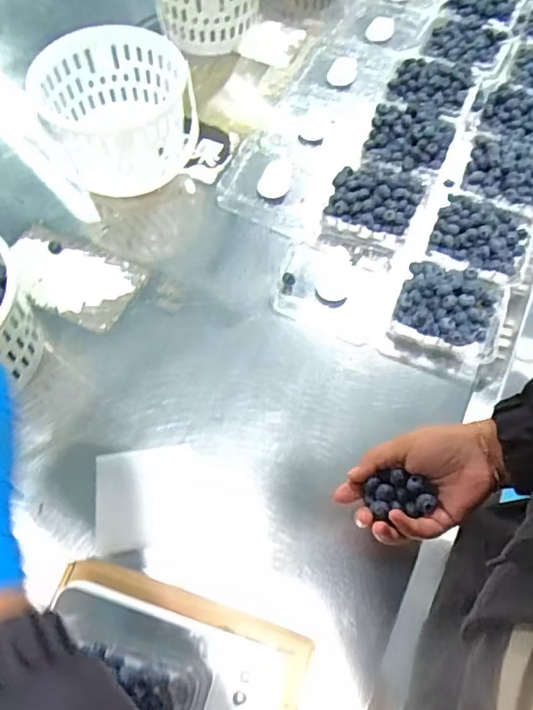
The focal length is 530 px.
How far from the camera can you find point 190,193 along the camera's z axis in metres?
0.721

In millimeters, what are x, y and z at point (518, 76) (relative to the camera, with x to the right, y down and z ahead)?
(359, -398, 763)

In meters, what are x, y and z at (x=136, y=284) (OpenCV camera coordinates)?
(-0.154, -0.083, 0.632)

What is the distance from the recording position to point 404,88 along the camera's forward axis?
29.24 inches

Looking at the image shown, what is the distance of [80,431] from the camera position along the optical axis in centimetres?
55.6

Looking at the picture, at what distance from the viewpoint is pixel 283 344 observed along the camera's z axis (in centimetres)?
60.1

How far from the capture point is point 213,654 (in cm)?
40.6

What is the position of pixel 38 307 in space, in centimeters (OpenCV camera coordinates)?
(-26.8, -5.6, 62.8)

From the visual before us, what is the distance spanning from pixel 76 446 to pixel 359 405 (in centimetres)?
29.6

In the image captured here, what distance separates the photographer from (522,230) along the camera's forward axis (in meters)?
0.649

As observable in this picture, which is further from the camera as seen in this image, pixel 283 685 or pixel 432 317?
pixel 432 317

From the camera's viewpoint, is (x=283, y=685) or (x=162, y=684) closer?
(x=162, y=684)

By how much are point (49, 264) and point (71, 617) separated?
0.413 meters

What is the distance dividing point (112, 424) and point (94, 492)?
7.1 centimetres

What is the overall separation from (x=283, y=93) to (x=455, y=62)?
0.253m

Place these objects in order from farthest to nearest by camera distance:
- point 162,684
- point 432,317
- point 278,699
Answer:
point 432,317 > point 278,699 > point 162,684

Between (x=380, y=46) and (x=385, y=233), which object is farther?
(x=380, y=46)

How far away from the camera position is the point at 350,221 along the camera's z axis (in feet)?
2.107

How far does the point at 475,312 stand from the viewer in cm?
57.7

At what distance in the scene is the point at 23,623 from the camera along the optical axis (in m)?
0.203

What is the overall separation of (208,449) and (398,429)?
0.649 feet

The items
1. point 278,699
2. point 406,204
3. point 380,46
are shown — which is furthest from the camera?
point 380,46

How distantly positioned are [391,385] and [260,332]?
15.6 cm
